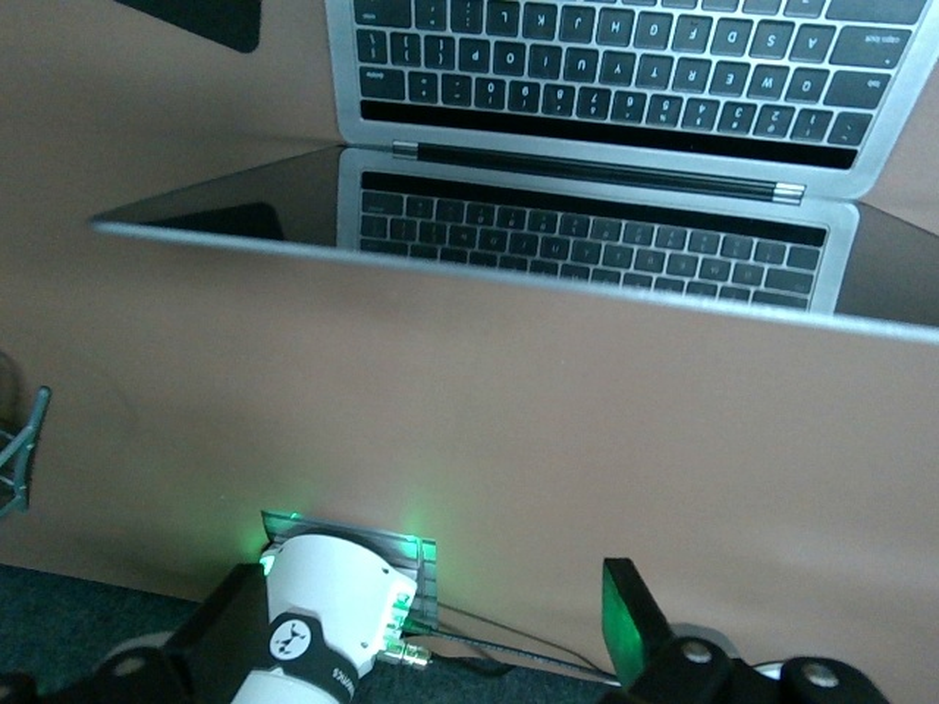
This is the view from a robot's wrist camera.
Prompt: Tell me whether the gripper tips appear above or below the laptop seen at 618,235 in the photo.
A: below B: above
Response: A

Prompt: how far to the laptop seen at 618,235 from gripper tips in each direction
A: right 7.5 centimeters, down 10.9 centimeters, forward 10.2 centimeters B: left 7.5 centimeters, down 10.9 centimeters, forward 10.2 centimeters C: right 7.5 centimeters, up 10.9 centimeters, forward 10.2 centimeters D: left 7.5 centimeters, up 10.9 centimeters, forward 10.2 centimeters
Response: C

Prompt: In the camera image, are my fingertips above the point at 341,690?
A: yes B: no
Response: A

